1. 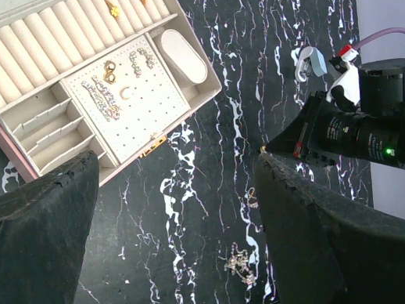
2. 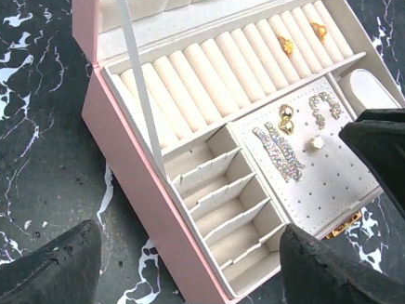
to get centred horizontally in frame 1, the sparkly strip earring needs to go right.
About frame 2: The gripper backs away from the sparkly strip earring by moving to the left.
